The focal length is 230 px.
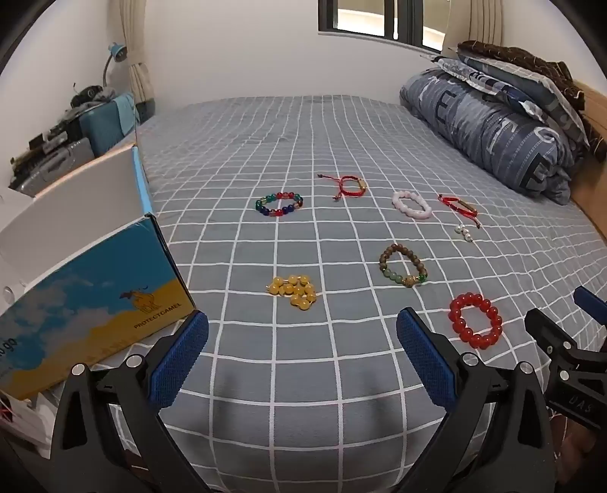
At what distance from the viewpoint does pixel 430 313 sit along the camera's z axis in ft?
0.669

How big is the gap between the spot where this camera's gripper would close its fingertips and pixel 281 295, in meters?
0.098

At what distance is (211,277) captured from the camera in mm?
240

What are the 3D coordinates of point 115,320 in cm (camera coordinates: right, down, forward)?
(-16.0, 6.1, 14.6)

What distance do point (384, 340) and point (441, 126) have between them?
957mm

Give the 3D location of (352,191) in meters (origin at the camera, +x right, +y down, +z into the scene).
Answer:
(0.086, -0.098, 0.381)

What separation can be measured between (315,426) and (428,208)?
34.1 cm

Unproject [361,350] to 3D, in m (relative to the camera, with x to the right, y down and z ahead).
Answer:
(0.049, 0.084, 0.176)

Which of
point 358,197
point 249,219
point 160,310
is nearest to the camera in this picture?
point 160,310

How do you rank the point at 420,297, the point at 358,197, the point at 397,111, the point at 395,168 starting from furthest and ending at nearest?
the point at 397,111, the point at 395,168, the point at 358,197, the point at 420,297

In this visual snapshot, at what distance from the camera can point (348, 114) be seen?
86.2 centimetres

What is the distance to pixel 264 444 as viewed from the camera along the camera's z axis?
0.121 metres

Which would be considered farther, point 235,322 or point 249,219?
point 249,219

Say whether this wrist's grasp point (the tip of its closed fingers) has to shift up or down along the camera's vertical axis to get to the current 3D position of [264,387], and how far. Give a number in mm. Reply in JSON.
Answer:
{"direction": "down", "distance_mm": 70}

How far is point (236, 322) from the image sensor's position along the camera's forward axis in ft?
0.658

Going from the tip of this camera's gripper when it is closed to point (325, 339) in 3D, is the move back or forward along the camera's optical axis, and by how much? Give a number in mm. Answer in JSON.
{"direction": "forward", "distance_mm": 56}

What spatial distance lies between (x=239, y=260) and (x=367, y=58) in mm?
1234

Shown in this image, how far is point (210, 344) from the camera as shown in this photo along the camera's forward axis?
18.0 cm

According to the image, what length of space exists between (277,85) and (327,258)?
3.718 ft

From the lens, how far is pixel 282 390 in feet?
0.500

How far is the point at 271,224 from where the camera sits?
303mm

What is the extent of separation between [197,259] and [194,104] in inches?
47.07

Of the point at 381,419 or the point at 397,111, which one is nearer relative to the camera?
the point at 381,419

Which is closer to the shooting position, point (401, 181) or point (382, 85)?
point (401, 181)

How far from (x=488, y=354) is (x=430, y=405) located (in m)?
0.092

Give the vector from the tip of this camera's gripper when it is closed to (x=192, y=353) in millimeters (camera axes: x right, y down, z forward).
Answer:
(-48, 11, -43)

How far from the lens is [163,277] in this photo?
0.539 ft
